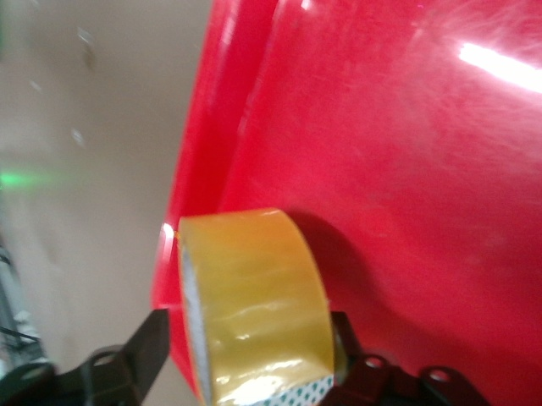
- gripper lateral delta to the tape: right 0.2 in
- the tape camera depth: 4.9 in
